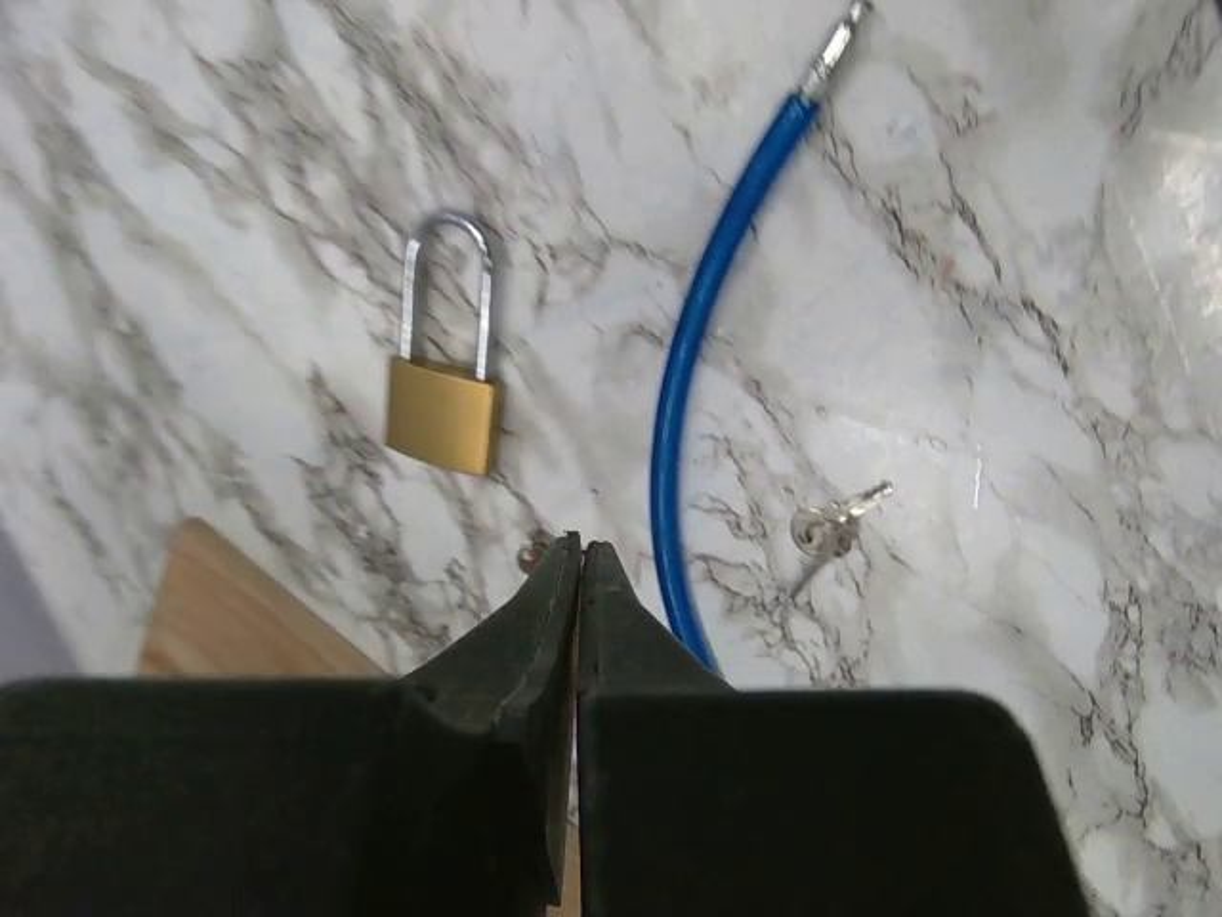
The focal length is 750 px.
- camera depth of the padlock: 341 mm
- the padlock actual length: 114 mm
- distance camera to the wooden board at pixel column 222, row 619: 450 mm
